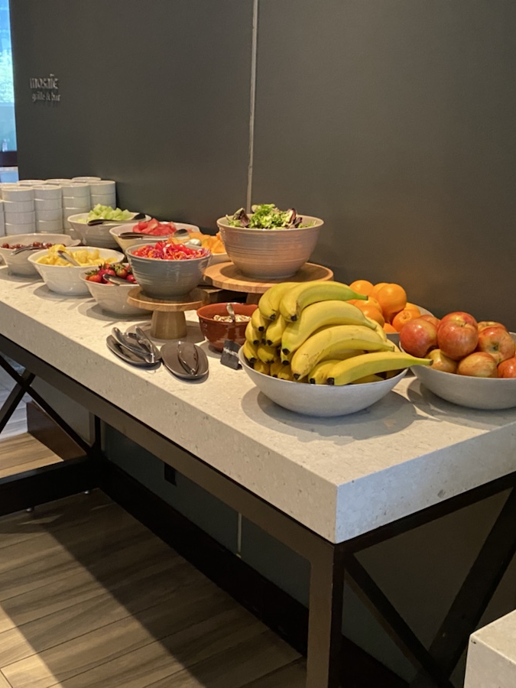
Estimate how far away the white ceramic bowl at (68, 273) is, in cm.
192.0
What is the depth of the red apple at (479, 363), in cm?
123.5
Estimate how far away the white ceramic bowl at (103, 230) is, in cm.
226.6
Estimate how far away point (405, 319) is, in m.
1.44
